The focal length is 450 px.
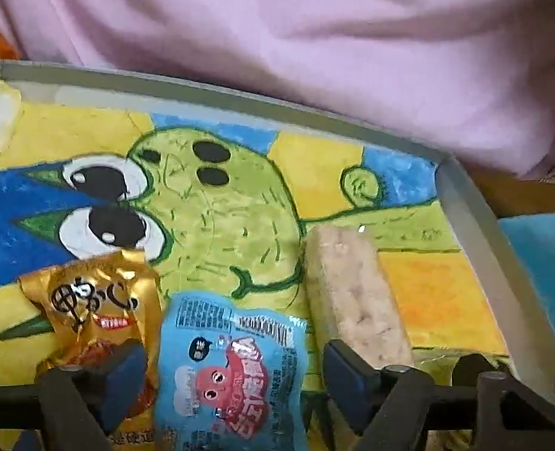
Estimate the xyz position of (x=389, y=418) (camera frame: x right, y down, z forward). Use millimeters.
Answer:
(22, 37, 78)

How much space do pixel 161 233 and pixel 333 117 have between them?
159mm

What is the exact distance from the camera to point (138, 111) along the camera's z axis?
0.952 feet

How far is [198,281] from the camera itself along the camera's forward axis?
21.6cm

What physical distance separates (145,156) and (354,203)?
5.58 inches

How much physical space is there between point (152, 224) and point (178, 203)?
0.077 ft

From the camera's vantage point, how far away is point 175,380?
163mm

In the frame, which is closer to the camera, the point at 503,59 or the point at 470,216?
the point at 470,216

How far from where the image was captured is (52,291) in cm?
16.9

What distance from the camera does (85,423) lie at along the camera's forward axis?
7.0 cm

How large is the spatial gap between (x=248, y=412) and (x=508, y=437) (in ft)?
0.37

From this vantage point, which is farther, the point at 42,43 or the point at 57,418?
the point at 42,43

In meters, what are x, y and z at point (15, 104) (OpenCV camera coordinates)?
(-0.174, -0.084, 0.256)

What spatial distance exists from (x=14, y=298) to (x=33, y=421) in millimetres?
113

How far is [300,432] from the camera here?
0.17 m

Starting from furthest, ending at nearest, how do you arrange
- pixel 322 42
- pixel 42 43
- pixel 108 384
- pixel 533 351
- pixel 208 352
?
pixel 322 42 > pixel 42 43 > pixel 533 351 > pixel 208 352 > pixel 108 384

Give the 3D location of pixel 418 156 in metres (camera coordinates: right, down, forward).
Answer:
(0.114, -0.056, 0.347)

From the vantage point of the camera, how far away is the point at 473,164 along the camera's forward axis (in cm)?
36.0

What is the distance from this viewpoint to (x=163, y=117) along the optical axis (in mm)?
295

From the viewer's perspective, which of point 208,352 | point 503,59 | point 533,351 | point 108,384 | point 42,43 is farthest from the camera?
point 503,59

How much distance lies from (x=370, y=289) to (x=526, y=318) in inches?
4.71

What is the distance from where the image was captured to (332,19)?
314 millimetres

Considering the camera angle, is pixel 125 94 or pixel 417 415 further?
pixel 125 94
